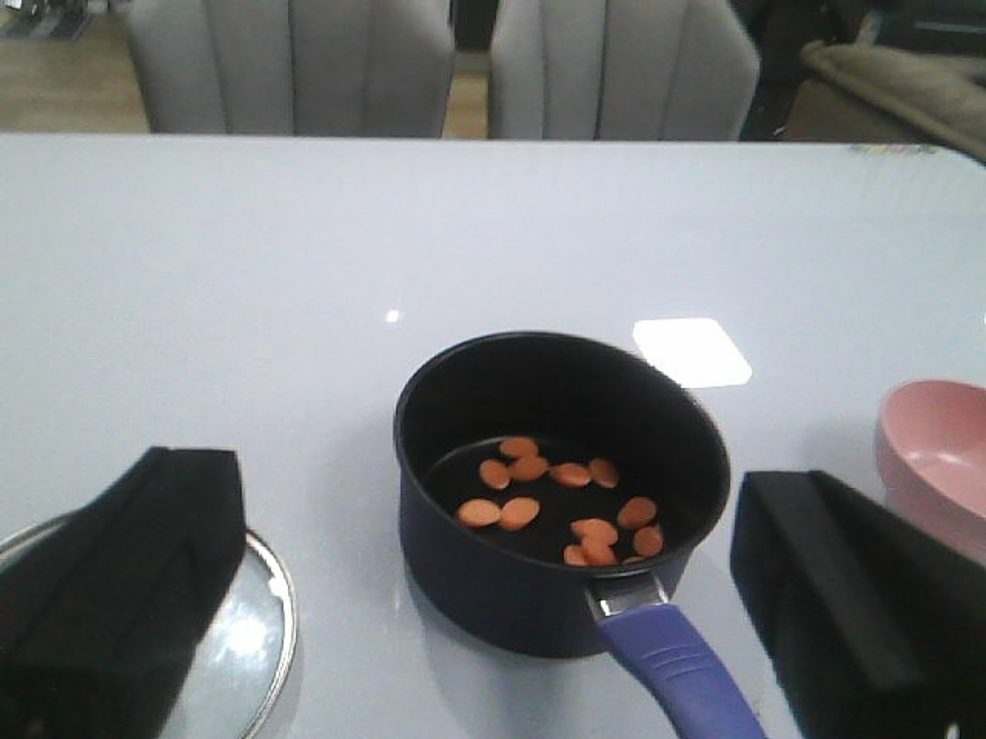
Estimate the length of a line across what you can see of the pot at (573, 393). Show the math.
Real size ~ 15.5 cm
Opposite edges: (408, 564), (715, 524)
Apparent size = sqrt((715 - 408)**2 + (564 - 524)**2) = 310 px
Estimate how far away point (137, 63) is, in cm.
110.0
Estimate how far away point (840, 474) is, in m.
0.502
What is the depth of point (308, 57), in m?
1.253
